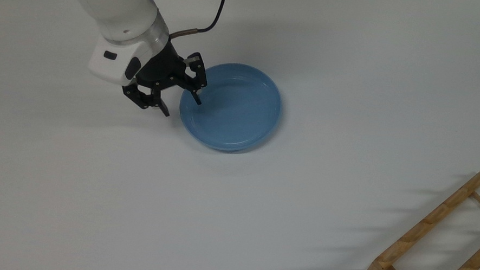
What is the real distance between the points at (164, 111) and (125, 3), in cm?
27.7
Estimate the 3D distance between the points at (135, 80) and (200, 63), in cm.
11.0
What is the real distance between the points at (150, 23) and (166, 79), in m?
0.143
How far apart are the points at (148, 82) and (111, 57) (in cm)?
11.7
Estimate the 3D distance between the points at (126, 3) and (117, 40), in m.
0.070
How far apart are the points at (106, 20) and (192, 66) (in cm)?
19.3
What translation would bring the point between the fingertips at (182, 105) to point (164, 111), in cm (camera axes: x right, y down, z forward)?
-2.8, 1.4, -1.7
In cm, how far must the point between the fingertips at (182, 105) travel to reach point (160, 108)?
4.2
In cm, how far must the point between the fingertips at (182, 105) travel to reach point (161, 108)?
4.3
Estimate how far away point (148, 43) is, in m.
0.690
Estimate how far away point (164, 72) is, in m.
0.758
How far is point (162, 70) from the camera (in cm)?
75.2
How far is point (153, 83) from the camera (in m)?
0.803
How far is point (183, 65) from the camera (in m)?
0.795
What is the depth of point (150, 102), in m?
0.848
